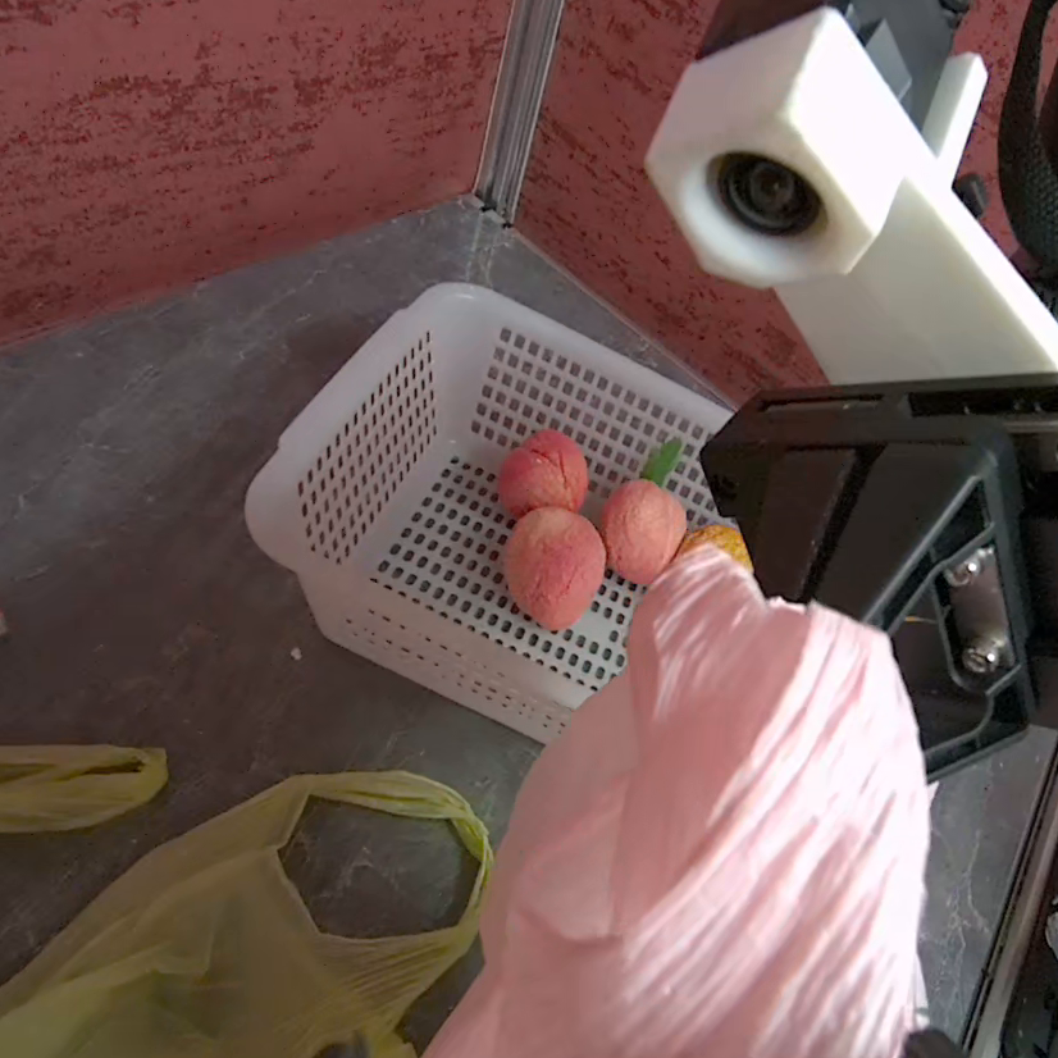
- Is the peach at pixel 553,559 more than 40 millimeters wide, edge to edge? True or false?
- True
- So how far is the peach at pixel 553,559 from the white basket at pixel 374,511? In millimetres, please.
- Straight line: 122 millimeters.
